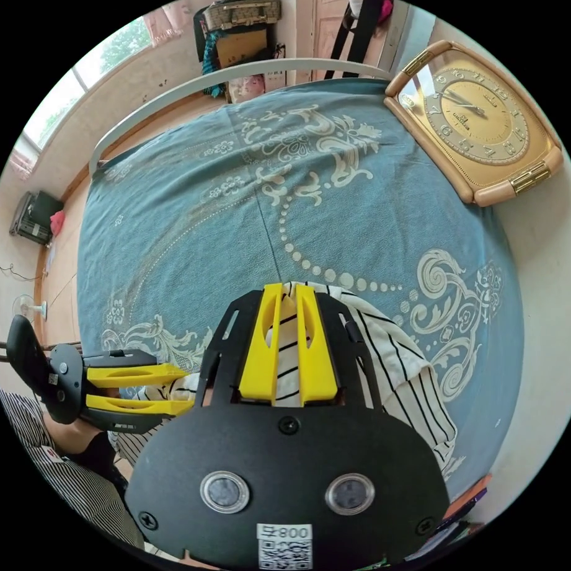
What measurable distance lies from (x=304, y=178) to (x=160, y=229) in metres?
0.275

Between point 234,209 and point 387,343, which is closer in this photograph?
point 387,343

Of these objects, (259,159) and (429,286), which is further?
(259,159)

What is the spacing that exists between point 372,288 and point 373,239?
79 millimetres

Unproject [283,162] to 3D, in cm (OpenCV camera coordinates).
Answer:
(-0.5, -22.8, 27.7)

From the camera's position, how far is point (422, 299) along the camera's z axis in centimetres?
23.1

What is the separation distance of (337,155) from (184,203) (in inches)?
11.95

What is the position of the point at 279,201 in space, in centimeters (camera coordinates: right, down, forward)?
(-1.1, -13.7, 26.6)

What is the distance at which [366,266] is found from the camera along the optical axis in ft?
0.805

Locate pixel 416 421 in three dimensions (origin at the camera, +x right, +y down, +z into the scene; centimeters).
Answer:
(23.4, 24.1, 19.4)

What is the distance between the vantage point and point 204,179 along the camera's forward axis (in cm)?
28.0

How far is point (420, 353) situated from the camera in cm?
21.1

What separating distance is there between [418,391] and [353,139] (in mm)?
506

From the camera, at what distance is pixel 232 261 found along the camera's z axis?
254 mm

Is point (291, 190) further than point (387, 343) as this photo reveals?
Yes

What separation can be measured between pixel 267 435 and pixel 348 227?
10.84 inches

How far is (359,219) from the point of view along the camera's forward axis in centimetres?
25.7

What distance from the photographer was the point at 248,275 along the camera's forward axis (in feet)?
0.820

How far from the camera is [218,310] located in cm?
24.3

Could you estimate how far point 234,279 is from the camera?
0.821ft
